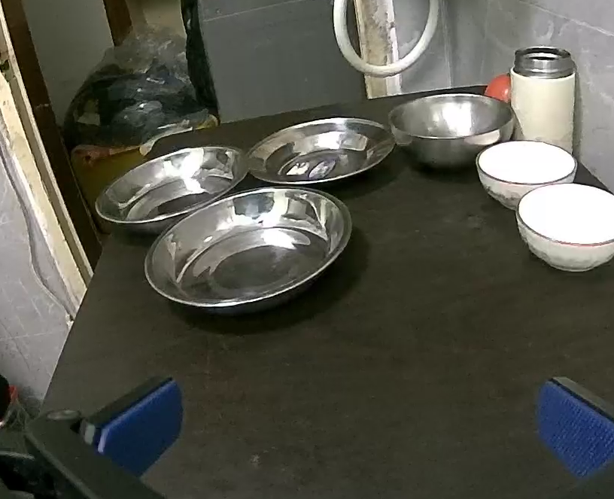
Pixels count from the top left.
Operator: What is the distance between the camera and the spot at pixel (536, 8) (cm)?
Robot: about 52.1 cm
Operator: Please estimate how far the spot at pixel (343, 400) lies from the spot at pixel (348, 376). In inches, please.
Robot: about 0.8 in
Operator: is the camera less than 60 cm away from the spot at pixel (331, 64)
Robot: nope
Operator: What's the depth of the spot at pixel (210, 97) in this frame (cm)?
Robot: about 182.6 cm
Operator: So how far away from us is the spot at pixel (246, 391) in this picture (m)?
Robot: about 0.333 m
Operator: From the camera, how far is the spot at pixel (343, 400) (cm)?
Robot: about 31.3 cm
